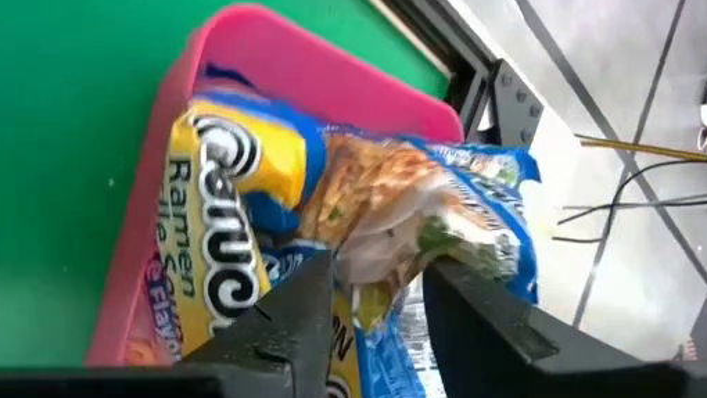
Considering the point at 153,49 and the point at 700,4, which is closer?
the point at 153,49

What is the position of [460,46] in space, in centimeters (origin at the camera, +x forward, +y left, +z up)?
(28.0, -6.6, 9.4)

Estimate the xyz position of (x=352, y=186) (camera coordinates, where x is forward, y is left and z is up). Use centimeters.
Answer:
(12.5, 0.0, 0.3)

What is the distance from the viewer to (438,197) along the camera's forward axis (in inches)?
4.29

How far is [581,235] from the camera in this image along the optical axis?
2211 mm

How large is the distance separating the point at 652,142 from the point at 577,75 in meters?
0.919

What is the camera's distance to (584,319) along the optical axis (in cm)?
232.2

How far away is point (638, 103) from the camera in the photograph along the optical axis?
246.9 centimetres

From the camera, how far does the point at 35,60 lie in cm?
16.2

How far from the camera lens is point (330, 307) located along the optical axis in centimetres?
9.0

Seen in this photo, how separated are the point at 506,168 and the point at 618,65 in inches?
101.54

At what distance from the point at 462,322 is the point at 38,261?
16.4 cm

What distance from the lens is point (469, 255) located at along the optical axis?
102 mm

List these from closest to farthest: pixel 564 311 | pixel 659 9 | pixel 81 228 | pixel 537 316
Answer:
pixel 537 316 → pixel 81 228 → pixel 564 311 → pixel 659 9

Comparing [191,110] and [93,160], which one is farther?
[93,160]

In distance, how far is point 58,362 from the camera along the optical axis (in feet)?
0.578

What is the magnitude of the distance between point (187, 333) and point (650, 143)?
3059mm

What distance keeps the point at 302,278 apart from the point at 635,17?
285.8 centimetres

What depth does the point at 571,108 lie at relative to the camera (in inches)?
81.32

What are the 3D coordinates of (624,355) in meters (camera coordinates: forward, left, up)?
(0.063, -0.038, -0.022)

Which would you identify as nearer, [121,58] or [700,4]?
[121,58]

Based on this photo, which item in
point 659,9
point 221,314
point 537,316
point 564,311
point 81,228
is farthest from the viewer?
point 659,9

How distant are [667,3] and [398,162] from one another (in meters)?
3.185
